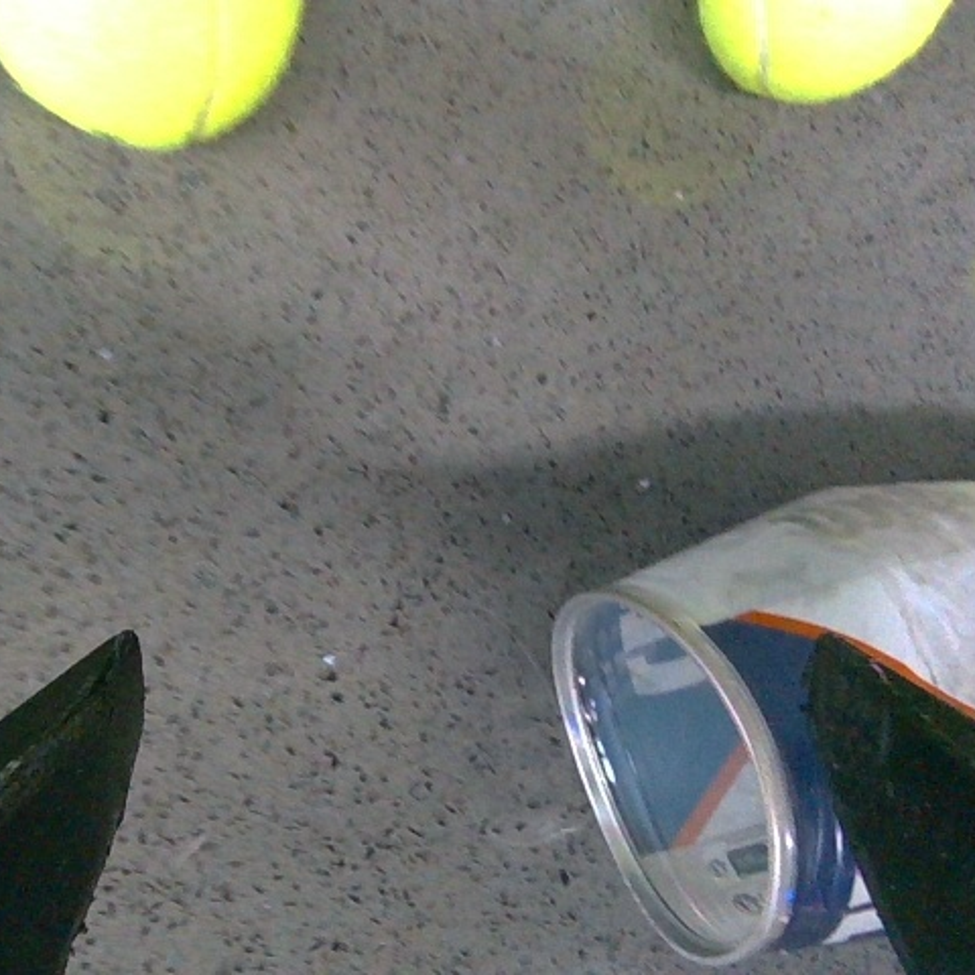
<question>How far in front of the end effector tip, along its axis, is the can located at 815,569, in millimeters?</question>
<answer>67</answer>
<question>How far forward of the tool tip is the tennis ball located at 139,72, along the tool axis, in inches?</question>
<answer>4.0</answer>
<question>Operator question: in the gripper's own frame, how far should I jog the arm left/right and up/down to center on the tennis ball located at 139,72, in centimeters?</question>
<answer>left: 5.8; up: 6.3</answer>
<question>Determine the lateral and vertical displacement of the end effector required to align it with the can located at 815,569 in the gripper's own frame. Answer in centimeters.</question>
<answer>right: 8.3; down: 3.2</answer>
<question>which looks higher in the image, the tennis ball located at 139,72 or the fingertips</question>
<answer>the tennis ball located at 139,72</answer>
